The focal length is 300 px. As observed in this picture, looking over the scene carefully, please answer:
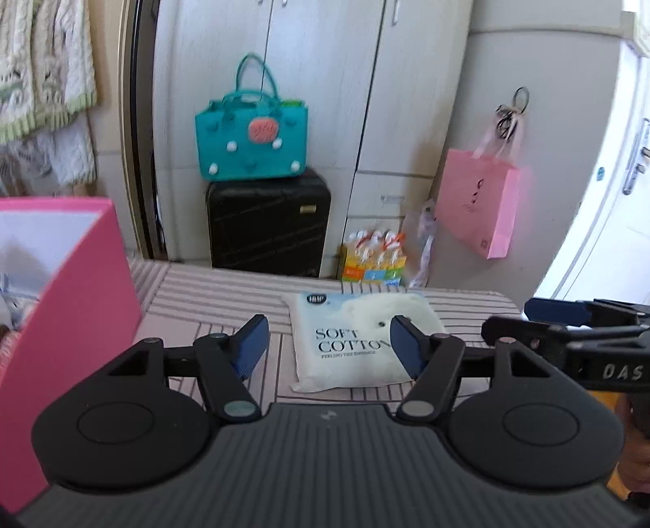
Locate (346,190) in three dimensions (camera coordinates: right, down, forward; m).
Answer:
(0.070, -0.221, 1.088)

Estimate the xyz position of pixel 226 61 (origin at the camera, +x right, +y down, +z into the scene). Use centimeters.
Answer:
(-29.7, -56.0, 73.3)

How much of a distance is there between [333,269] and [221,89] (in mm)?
831

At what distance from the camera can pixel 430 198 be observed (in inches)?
45.30

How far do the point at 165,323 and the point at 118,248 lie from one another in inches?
3.15

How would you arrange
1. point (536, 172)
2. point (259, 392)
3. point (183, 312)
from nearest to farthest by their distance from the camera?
point (259, 392) < point (183, 312) < point (536, 172)

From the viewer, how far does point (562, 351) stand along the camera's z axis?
10.6 centimetres

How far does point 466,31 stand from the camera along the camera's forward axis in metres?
0.792

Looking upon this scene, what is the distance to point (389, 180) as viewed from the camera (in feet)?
3.605

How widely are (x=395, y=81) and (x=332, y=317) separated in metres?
0.915

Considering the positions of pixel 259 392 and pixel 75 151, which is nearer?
pixel 259 392

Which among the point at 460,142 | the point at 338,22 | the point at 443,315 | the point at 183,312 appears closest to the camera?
the point at 183,312

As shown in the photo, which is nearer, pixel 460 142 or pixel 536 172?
pixel 536 172

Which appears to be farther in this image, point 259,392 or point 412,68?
point 412,68

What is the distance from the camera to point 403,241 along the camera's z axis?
46.76 inches

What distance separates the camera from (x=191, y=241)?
105.0cm

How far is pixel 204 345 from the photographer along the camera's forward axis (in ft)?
0.317

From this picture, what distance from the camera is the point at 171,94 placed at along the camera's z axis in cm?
74.2

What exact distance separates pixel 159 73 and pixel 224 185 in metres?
0.432

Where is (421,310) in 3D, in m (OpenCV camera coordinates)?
(0.086, 0.054, 0.262)

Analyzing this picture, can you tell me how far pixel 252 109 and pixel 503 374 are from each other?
77.4 centimetres

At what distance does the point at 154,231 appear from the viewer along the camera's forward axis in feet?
3.363

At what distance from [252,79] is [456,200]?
729mm
